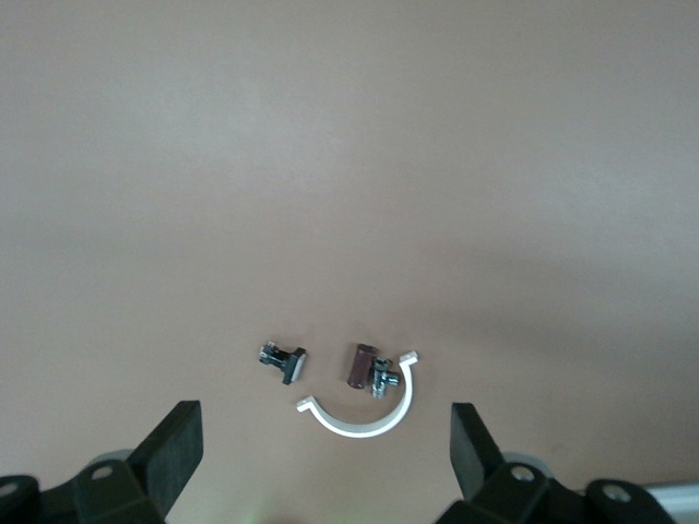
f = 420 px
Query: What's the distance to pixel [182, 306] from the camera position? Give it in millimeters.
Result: Approximately 648 millimetres.
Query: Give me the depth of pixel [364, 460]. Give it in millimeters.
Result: Estimated at 677 millimetres.
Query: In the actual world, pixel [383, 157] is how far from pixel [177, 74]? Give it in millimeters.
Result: Looks like 310 millimetres.
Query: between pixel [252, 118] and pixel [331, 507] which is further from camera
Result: Pixel [331, 507] is the farther one.
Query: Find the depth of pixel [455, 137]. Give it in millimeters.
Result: 577 millimetres, roughly.
